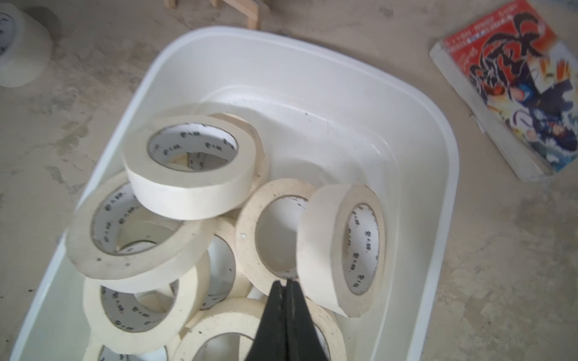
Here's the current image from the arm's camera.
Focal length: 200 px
From the end effector fingertips to the roll seen at (x=189, y=196) it is 11.1 cm.
Only counting the approach direction, the large shallow white plastic tub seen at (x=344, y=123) is forward of the fingertip plane by 22.7 cm.
To line the gripper up with the large shallow white plastic tub in its own frame, it must move 2.5 cm up.
The sideways correction needed to align the end effector with the large shallow white plastic tub is 8.0 cm to the right.
